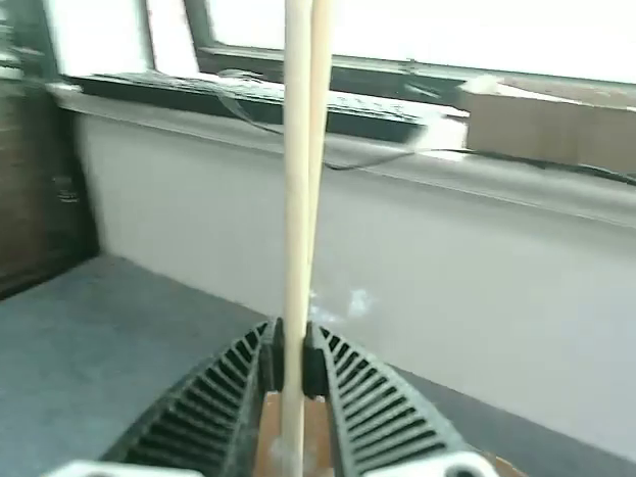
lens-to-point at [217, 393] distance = 96 mm
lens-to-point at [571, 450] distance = 458 mm
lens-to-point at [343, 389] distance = 97 mm
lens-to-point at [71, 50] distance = 666 mm
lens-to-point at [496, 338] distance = 507 mm
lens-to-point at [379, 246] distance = 538 mm
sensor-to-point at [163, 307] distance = 679 mm
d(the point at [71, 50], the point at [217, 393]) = 723 mm
